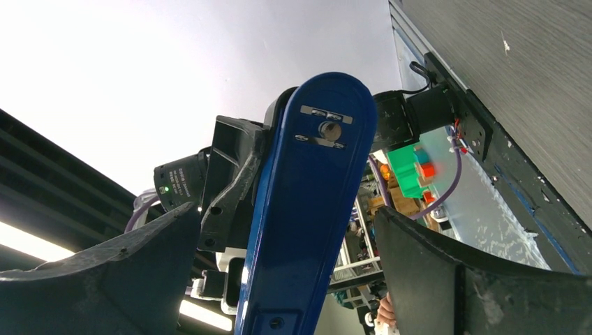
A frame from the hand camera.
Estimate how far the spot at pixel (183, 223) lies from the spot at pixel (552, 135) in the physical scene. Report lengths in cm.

about 31.7 cm

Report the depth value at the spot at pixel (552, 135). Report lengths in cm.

about 26.7 cm

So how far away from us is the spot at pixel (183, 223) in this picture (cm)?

about 12.0 cm

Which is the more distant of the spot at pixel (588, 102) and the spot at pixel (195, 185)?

the spot at pixel (195, 185)

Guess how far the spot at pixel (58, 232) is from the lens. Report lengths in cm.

about 184.2 cm

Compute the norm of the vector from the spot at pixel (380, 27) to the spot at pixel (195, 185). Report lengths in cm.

about 59.5 cm

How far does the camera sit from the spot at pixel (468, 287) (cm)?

about 6.7 cm

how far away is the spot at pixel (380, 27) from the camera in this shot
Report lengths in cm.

about 68.2 cm

